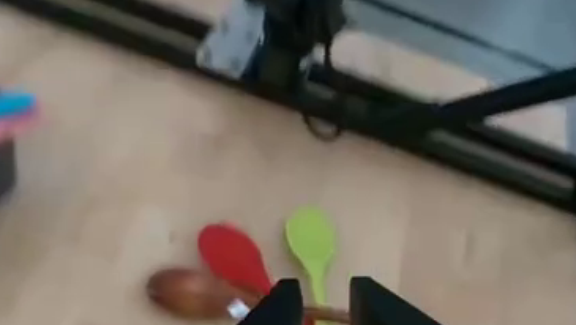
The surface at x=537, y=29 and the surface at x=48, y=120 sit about 102 inches from each other.
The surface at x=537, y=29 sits 101 inches from the camera.
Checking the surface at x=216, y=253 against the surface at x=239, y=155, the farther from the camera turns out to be the surface at x=239, y=155.
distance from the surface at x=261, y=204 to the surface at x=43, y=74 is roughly 10 inches
